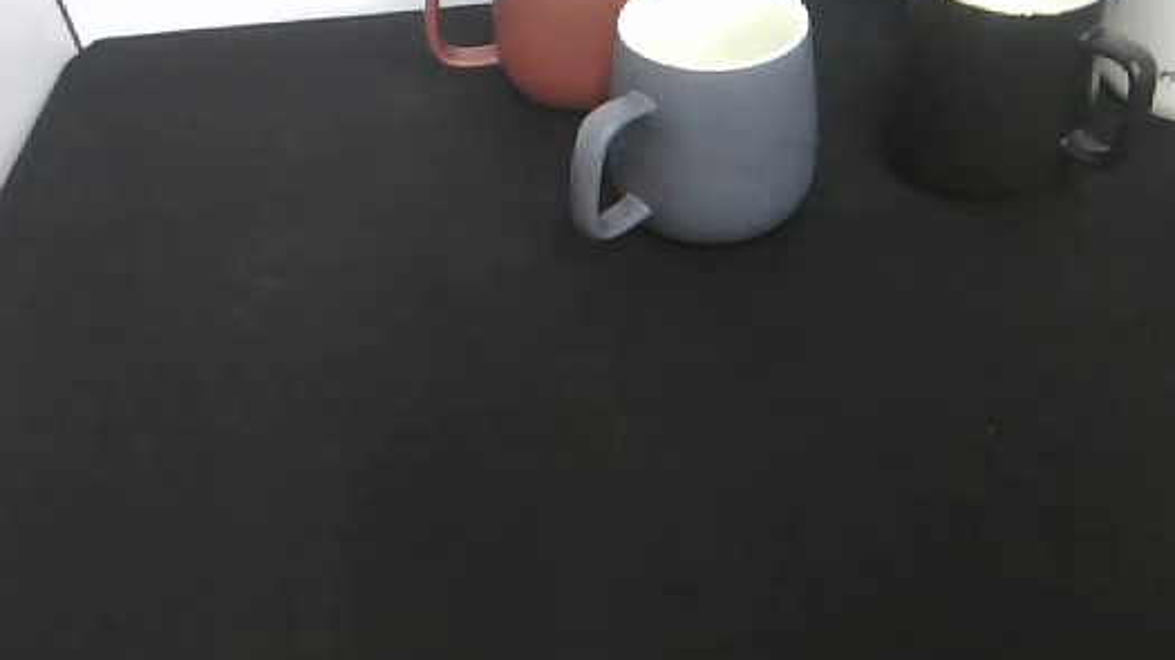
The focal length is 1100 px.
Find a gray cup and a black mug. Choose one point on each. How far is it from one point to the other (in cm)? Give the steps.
Gray cup: at (703, 135), depth ≈ 43.7 cm
Black mug: at (992, 104), depth ≈ 45.1 cm
Offset across the image ≈ 11.9 cm
Depth offset = 45.1 - 43.7 = 1.4 cm
Straight-line distance = sqrt(offset across the image^2 + depth offset^2) = sqrt(11.9^2 + 1.4^2) = 12.0 cm
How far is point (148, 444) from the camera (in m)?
0.396
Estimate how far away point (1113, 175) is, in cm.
48.8
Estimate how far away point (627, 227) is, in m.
0.458
